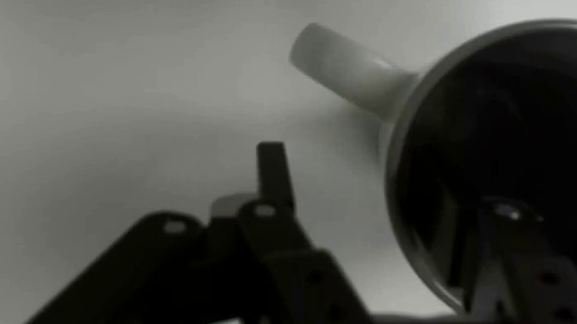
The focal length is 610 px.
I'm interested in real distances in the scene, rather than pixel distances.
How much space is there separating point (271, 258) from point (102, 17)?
0.190m

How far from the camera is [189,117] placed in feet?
0.895

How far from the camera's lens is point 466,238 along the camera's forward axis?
0.137 metres

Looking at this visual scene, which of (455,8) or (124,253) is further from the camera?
(455,8)

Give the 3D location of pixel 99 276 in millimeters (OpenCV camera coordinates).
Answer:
(-33, 20, 104)

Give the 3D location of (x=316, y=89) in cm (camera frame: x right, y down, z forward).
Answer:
(1.2, -3.3, 27.7)

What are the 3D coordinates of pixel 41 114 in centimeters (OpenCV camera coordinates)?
(-11.0, -2.1, 26.4)

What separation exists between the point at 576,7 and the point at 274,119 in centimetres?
14.6

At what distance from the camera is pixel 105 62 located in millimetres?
263

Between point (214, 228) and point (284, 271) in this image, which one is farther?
point (214, 228)

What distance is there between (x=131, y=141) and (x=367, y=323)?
20.2 cm

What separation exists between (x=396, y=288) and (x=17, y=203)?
182 millimetres

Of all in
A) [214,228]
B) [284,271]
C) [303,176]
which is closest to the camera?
[284,271]

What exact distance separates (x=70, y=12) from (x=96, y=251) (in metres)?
0.110

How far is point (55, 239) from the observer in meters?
0.278

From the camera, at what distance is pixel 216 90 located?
0.891ft

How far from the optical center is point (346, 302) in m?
0.095

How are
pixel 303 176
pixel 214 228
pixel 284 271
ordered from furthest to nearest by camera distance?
1. pixel 303 176
2. pixel 214 228
3. pixel 284 271

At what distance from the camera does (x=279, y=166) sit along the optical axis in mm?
152

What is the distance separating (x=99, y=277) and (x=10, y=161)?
0.622 feet

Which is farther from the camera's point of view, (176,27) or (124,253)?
(176,27)

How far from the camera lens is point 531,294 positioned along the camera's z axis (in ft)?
0.323

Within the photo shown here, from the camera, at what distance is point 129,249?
11.2cm
